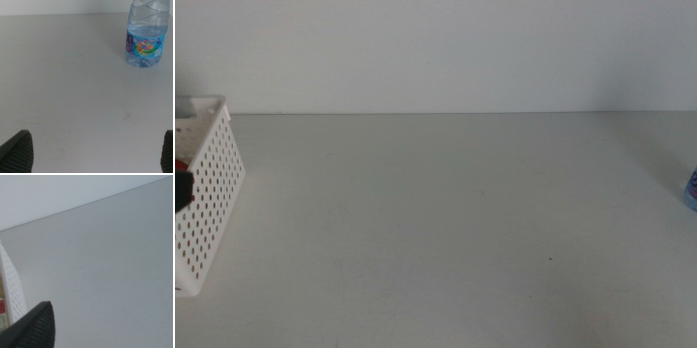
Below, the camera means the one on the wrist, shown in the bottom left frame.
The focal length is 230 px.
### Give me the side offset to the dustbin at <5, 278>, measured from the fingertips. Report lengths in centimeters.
18 centimeters left

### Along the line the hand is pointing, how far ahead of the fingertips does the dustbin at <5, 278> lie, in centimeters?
22 centimeters

